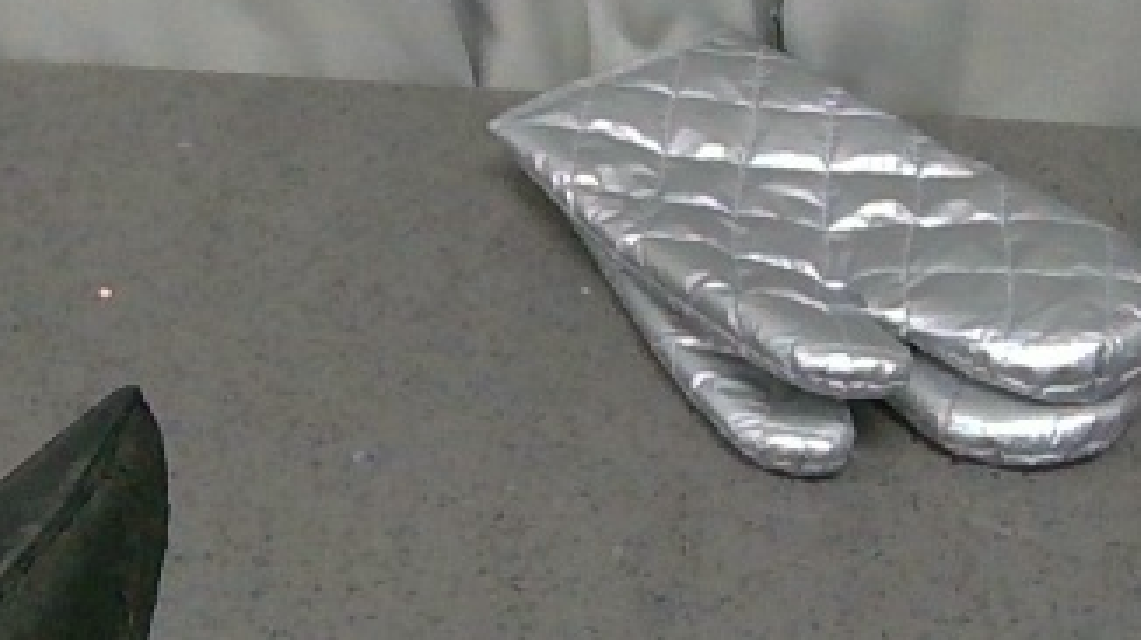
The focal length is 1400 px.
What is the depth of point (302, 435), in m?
0.495
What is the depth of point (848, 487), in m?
0.483
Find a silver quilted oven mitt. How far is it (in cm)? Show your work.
Pixel: (799, 250)
Edges: (503, 115), (1111, 440)
Size in pixels = sqrt((1111 - 503)^2 + (440 - 115)^2) = 689 px
True size ≈ 27.6 cm
Depth = focal length * true size / size in pixels = 1400 * 27.6 / 689 = 56.1 cm
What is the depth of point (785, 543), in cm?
46.2
